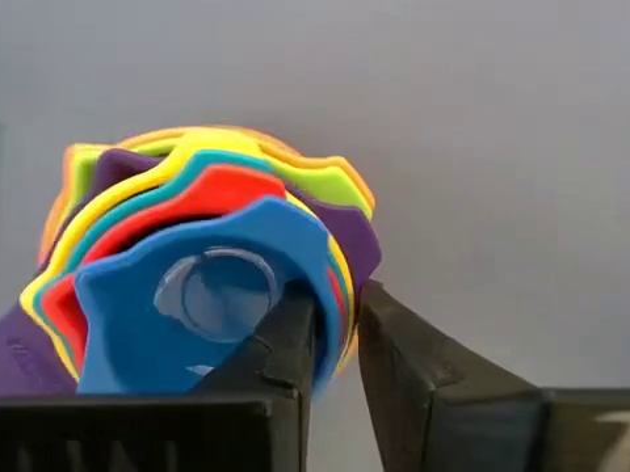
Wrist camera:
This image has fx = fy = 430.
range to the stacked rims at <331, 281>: 9.8 cm
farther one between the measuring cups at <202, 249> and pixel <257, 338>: The measuring cups at <202, 249>
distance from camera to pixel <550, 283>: 14.8 cm
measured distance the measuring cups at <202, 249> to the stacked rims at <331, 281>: 3.0 cm
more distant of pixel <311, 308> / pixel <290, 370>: Pixel <311, 308>
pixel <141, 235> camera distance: 9.6 cm
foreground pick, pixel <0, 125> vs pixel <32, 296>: Pixel <32, 296>
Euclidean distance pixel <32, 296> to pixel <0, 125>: 7.9 cm
